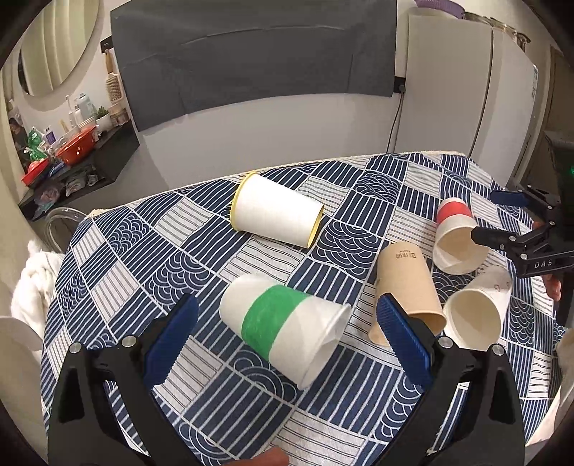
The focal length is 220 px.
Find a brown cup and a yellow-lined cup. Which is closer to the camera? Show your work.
Brown cup: at (409, 287), depth ≈ 15.1 cm
Yellow-lined cup: at (276, 212), depth ≈ 23.0 cm
Comparison: 15.1 < 23.0
Answer: brown cup
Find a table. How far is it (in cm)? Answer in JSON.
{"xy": [118, 229], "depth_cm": 29.8}
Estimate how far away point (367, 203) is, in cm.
31.2
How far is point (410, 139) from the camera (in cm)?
89.1
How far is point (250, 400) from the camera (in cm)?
15.0
